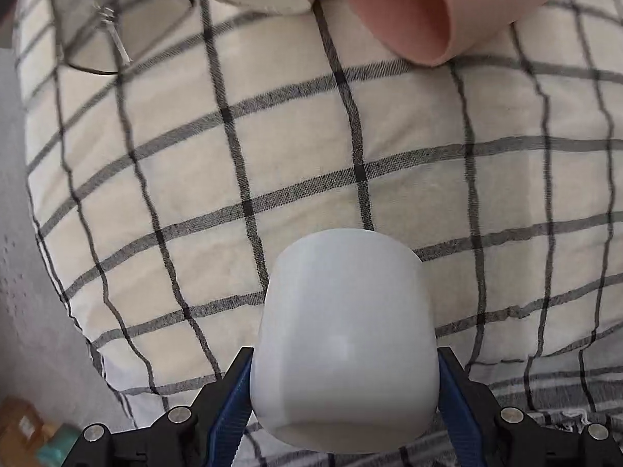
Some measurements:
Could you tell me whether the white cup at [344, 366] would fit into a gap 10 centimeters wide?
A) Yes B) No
A
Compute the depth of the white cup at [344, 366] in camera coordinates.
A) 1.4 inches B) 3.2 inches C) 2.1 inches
B
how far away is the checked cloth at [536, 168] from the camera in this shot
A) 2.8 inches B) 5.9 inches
B
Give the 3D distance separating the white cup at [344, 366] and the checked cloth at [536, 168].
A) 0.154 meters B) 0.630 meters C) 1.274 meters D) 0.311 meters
A
